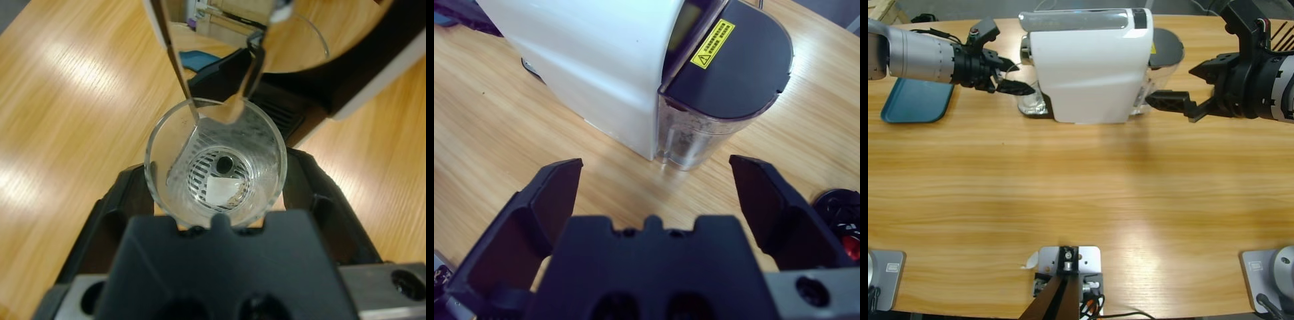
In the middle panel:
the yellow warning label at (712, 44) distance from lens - 5.5in.
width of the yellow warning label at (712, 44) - 0.5in.
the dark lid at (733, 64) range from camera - 5.4in.
